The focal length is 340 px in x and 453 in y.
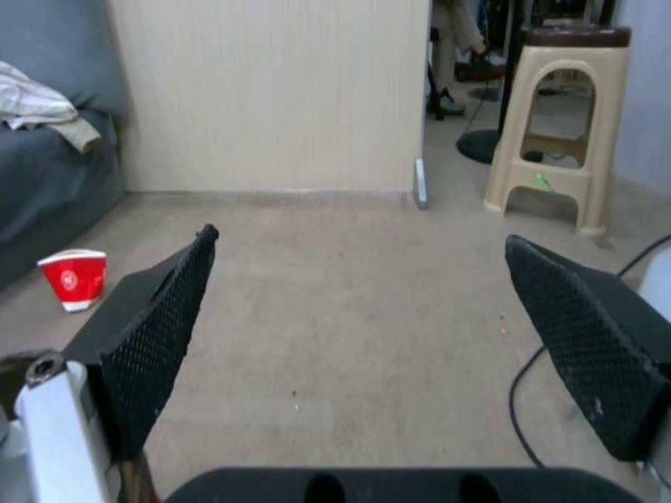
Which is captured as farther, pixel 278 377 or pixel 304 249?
pixel 304 249

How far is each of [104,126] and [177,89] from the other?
267 mm

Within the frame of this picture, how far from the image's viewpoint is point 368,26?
3.860ft

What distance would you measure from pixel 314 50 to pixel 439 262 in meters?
0.71

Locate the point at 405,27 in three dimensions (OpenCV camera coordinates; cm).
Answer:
(23.0, -58.3, 117.5)

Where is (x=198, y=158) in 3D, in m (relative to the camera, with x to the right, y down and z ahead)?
(-0.559, -0.282, 1.355)

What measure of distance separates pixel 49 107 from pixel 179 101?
0.39 metres

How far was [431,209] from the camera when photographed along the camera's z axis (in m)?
1.27

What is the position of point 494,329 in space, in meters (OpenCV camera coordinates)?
(0.361, 0.134, 0.788)

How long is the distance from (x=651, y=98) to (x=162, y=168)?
1955mm

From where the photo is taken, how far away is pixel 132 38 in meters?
1.20

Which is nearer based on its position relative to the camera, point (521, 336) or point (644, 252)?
point (521, 336)

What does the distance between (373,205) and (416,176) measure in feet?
0.65

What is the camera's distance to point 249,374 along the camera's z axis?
0.70 meters

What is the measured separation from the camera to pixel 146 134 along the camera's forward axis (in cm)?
132.5

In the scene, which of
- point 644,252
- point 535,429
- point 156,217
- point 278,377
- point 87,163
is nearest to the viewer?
point 535,429

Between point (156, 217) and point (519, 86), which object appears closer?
point (519, 86)

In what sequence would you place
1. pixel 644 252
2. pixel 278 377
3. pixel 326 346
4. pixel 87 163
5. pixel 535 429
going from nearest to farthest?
pixel 535 429, pixel 278 377, pixel 326 346, pixel 644 252, pixel 87 163

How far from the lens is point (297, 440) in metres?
0.59

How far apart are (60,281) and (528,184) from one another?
4.529ft

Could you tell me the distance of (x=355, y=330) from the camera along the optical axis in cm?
79.2

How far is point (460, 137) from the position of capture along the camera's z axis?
191.2 cm

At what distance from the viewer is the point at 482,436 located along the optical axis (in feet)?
1.92
